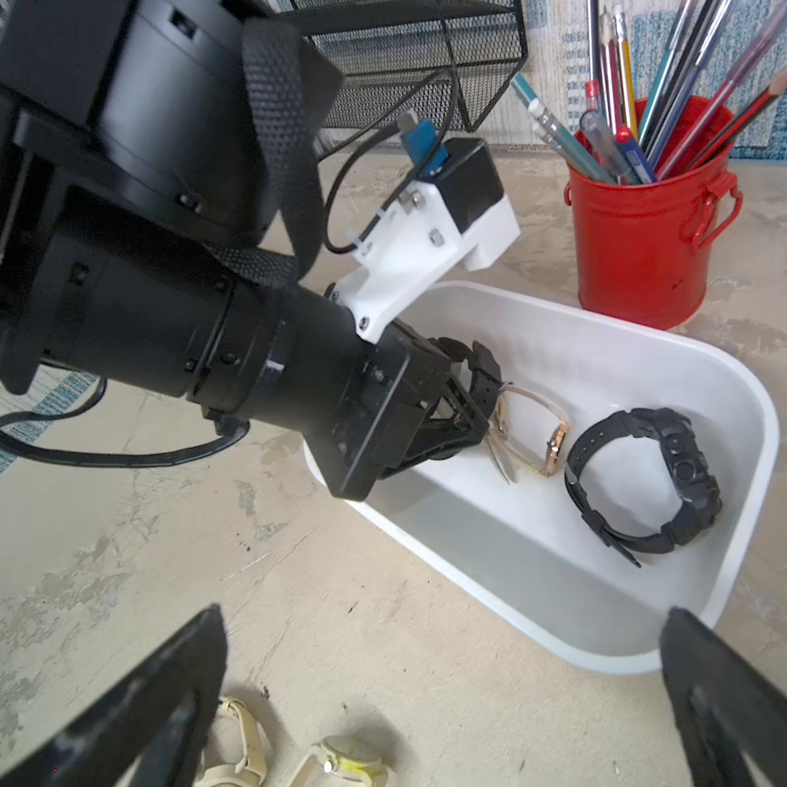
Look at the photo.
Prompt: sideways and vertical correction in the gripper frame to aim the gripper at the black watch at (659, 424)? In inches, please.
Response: Go 4.6 in to the right and 1.4 in down.

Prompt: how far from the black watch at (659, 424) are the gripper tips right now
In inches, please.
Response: Looks like 7.5 in.

